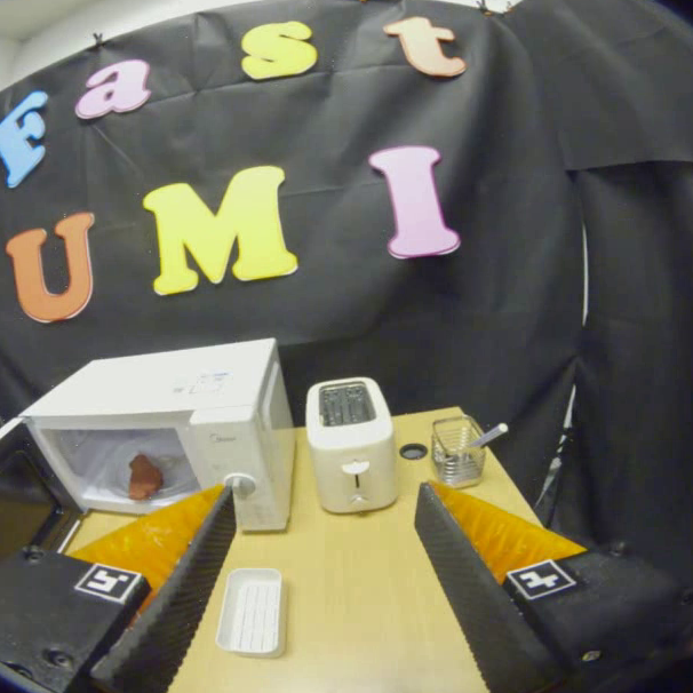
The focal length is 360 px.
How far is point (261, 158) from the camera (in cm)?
76.4
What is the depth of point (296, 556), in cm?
43.2
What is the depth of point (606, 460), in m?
0.642
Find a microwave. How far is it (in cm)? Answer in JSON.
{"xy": [186, 409], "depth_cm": 43.1}
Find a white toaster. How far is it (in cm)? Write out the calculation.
Pixel: (349, 421)
Endpoints: (310, 451), (392, 439)
Size in the image = √((392 - 310)² + (451 - 439)²) = 83 px
Real size ≈ 11.2 cm
Depth = focal length · real size / size in the image = 360 · 11.2 / 83 = 48.6 cm
